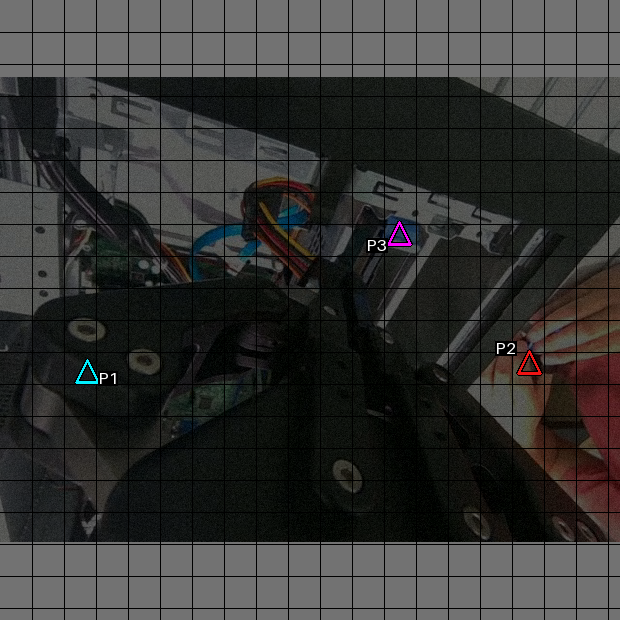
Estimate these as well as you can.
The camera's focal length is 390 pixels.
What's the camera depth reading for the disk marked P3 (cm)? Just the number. 17.2
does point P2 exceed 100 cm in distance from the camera no
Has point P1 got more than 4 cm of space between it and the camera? yes
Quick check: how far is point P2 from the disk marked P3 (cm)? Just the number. 36.6
